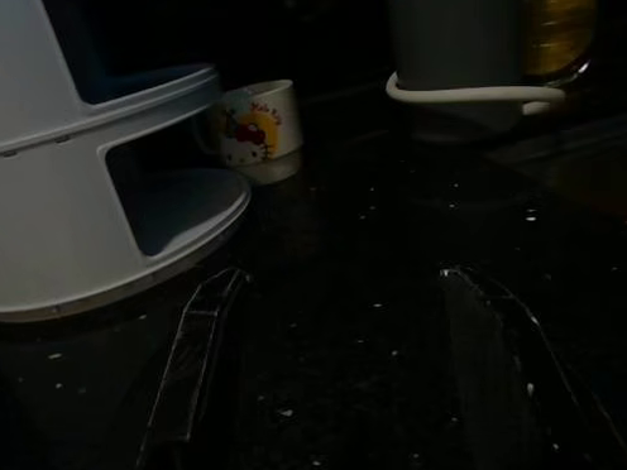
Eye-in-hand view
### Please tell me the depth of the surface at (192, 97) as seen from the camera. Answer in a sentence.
The camera is separated from the surface at (192, 97) by 0.34 m.

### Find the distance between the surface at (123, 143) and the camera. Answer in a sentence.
The range from the camera to the surface at (123, 143) is 0.30 m.

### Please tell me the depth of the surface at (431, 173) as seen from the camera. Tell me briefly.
The camera depth at the surface at (431, 173) is 0.40 m.

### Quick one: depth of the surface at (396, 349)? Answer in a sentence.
Looking through the camera, the surface at (396, 349) is about 0.23 m away.

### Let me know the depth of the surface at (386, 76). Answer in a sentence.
Measured from the camera, the surface at (386, 76) is 0.52 m away.

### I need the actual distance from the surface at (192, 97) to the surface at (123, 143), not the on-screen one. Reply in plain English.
Straight-line distance, the surface at (192, 97) to the surface at (123, 143): 0.06 m.

